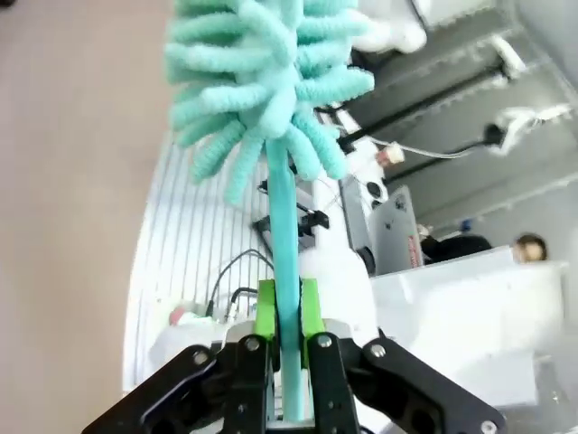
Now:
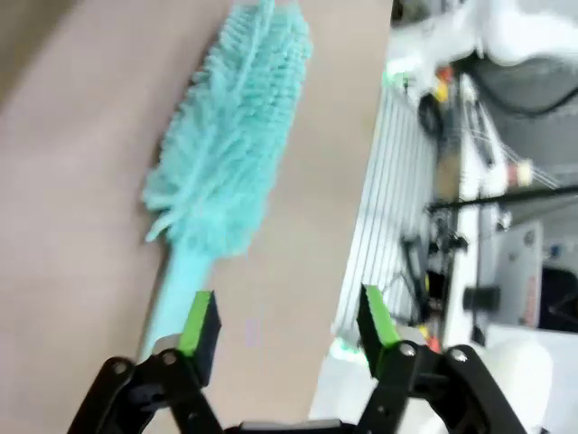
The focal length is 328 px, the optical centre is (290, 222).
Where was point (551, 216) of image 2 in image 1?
[455, 195]
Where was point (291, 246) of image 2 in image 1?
[86, 200]
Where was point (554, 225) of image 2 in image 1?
[461, 202]
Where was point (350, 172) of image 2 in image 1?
[145, 146]
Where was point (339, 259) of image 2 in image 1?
[136, 213]
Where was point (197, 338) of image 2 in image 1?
on the gripper
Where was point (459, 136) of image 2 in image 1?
hidden
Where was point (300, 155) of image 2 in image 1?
[93, 136]
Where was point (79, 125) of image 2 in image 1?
out of view
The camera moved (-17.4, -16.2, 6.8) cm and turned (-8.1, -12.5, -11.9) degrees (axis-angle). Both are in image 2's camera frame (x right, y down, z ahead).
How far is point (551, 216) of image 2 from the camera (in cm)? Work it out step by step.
Same point in image 1: (455, 195)
Lens distortion: too large to triangulate
Depth ≈ 212.7 cm
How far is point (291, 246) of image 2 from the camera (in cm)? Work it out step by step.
Same point in image 1: (86, 200)
Lens distortion: too large to triangulate
Depth ≈ 36.1 cm
